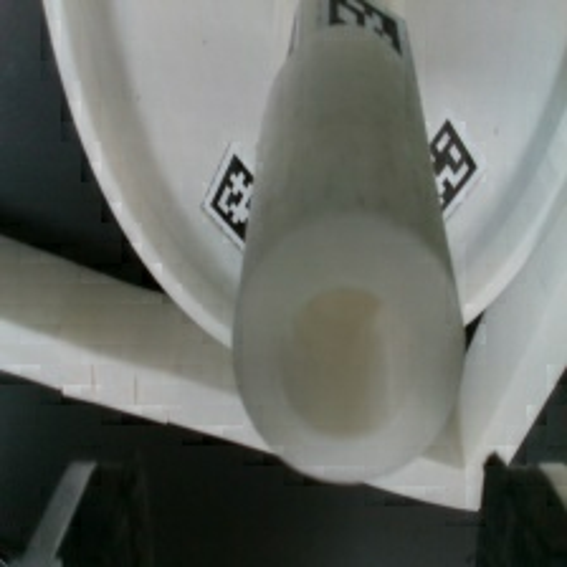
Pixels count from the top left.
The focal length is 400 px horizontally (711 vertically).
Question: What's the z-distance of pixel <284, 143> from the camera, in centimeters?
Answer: Estimated at 8.1 cm.

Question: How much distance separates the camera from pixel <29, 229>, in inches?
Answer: Estimated at 7.7 in.

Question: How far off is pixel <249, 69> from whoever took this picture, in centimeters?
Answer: About 15.8 cm from the camera.

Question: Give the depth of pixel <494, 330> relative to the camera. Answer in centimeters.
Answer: Roughly 19.8 cm.

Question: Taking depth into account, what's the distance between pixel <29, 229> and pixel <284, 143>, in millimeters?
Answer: I'd say 170 mm.

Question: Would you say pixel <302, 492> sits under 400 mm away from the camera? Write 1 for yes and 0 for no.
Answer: 1

